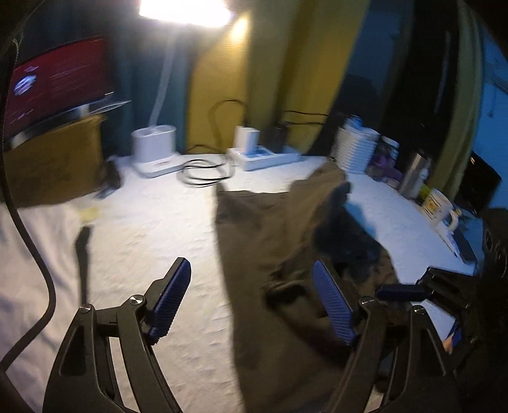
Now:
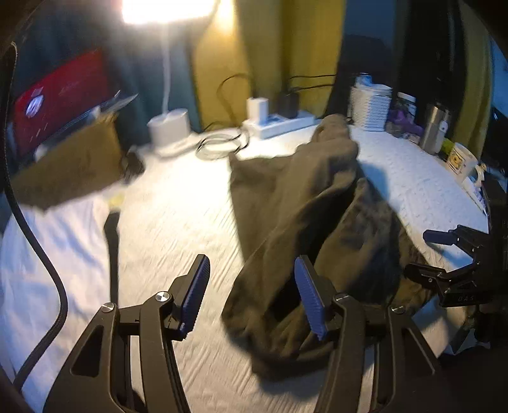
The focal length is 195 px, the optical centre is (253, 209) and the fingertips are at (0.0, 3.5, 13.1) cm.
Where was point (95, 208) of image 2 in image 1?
[66, 219]
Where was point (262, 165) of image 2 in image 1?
[250, 199]
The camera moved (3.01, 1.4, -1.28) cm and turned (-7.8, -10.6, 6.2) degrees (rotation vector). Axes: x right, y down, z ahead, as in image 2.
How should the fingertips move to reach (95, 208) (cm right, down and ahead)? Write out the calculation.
Match in image 1: (66, 219)
Lens distortion: too large to triangulate
Estimated depth: about 21.2 cm
Right of the camera: about -22.8 cm
Down from the camera: about -0.1 cm
From the fingertips = (right, down, depth) - fingertips = (-22.8, -0.1, 21.2) - (0.0, 3.5, 13.1) = (-22.8, -3.6, 8.1) cm
Would the fingertips close on that exact spot? no
